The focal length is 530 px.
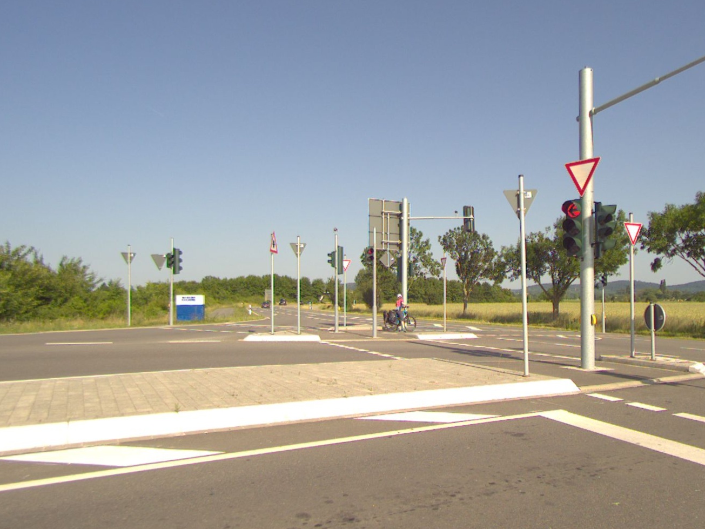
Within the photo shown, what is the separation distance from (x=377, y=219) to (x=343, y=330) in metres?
6.47

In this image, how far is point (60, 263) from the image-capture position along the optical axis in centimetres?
3704

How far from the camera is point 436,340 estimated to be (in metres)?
17.0

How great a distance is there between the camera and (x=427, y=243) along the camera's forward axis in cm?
6998

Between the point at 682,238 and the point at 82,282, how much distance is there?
139ft

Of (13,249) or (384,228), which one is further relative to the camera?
(13,249)

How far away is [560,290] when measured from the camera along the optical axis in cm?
4576

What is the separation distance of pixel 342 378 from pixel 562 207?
6099 millimetres

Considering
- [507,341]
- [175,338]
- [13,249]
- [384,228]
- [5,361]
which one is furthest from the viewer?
[13,249]

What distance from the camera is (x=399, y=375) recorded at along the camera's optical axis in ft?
26.8

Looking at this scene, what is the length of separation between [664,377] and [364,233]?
55.6 ft

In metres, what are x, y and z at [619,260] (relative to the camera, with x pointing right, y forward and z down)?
(23.69, 45.55, -0.40)

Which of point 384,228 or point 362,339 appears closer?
point 362,339

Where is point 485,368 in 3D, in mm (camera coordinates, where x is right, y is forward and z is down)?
(2361, 9207, 1762)

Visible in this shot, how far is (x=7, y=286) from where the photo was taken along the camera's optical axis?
3247cm

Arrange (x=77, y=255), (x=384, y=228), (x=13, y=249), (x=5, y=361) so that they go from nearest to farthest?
1. (x=5, y=361)
2. (x=384, y=228)
3. (x=13, y=249)
4. (x=77, y=255)

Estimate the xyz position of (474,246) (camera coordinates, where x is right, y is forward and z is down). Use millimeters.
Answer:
(13706, 58751, -1992)

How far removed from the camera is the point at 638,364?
10650mm

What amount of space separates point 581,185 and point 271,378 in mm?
7404

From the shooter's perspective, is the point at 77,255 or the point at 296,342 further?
the point at 77,255

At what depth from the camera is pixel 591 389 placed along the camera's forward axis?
7822 millimetres

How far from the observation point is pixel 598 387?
26.3 ft

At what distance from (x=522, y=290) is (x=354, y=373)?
311 centimetres
